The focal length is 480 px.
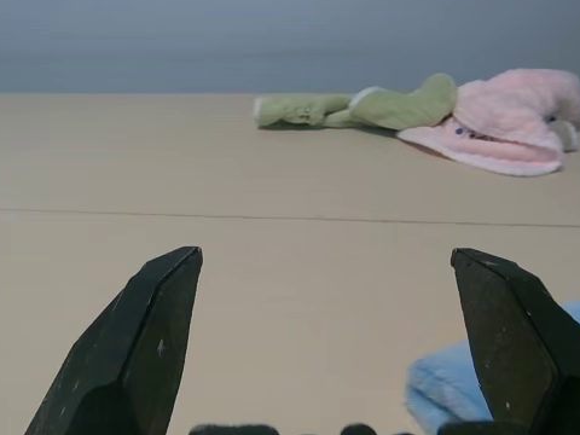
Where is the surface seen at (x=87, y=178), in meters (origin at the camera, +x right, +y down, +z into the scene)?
(-0.223, -0.043, 0.516)

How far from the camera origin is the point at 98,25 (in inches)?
41.81

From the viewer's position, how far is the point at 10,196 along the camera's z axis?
0.466 m

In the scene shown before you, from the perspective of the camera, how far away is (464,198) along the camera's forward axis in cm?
47.5

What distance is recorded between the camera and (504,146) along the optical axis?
55.8 cm

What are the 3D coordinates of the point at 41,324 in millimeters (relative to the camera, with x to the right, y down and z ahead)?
(-150, 65, 281)

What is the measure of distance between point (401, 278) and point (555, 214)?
0.202 m

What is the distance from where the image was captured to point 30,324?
0.281 m

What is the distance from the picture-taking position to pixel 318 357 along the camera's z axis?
0.865 feet

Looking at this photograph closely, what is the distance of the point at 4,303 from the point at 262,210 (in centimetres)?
22.2

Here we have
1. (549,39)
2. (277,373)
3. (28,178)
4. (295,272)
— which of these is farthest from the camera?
(549,39)

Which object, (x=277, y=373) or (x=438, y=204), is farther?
(x=438, y=204)

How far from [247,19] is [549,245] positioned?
0.850m

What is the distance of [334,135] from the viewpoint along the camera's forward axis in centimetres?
68.0

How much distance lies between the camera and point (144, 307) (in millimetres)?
89

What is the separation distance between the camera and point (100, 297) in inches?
12.18

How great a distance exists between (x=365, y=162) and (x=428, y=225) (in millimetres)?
171

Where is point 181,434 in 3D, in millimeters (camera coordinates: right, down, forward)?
(-49, 99, 213)

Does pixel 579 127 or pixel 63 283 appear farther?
pixel 579 127

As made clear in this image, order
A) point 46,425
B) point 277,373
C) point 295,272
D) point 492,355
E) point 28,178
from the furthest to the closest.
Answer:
point 28,178
point 295,272
point 277,373
point 492,355
point 46,425

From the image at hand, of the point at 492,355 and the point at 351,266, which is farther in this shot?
the point at 351,266

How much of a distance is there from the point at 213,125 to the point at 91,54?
0.542 meters

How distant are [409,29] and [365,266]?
0.838 m
